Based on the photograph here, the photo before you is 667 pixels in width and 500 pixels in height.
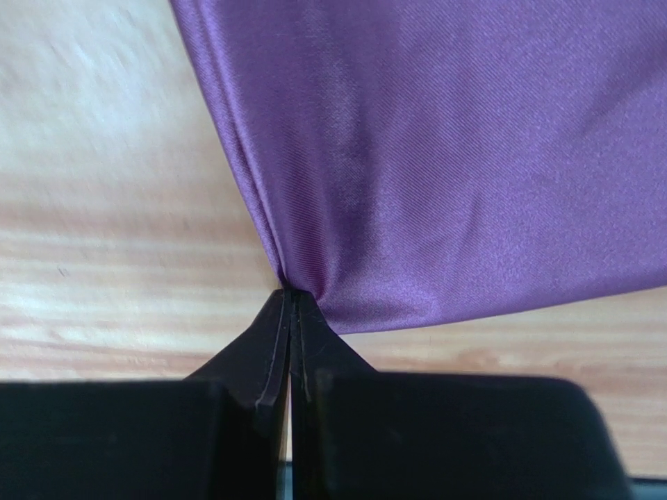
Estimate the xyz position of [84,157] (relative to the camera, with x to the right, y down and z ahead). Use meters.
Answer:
(-0.069, -0.026, 0.118)

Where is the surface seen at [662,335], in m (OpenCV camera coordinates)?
(0.121, 0.031, 0.176)

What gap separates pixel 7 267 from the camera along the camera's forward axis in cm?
13.6

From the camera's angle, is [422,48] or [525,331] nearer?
[422,48]

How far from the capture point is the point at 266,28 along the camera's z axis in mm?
104

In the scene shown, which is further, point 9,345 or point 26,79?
point 9,345

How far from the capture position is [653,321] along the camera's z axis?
0.562 feet

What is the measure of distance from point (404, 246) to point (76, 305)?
0.113 meters

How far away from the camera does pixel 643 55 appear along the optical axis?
116 mm

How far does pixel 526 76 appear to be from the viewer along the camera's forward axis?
0.117m

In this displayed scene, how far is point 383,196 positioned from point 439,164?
0.018 metres

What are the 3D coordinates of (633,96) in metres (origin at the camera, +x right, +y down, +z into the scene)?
(0.077, -0.040, 0.122)

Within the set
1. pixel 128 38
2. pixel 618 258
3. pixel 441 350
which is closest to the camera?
pixel 128 38

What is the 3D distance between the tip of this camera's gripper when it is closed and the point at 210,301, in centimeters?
2.7

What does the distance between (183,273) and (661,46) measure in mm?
143

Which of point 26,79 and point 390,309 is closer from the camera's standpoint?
point 26,79

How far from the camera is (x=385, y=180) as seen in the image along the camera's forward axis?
0.129 meters

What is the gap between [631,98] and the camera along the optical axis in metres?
0.122

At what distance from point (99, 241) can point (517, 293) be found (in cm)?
13.7

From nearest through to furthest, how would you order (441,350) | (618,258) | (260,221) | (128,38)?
(128,38) < (260,221) < (618,258) < (441,350)

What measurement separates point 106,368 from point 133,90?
10.9 centimetres

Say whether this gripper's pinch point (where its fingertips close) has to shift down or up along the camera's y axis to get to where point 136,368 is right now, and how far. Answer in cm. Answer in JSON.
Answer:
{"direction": "down", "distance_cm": 2.9}

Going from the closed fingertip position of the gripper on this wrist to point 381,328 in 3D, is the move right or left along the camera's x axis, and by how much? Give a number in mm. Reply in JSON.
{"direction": "right", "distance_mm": 32}

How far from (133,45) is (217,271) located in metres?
0.070

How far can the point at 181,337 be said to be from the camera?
6.25 inches

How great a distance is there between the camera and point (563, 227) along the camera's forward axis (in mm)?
144

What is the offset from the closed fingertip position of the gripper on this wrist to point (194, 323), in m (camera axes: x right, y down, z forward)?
(-0.034, 0.010, 0.007)
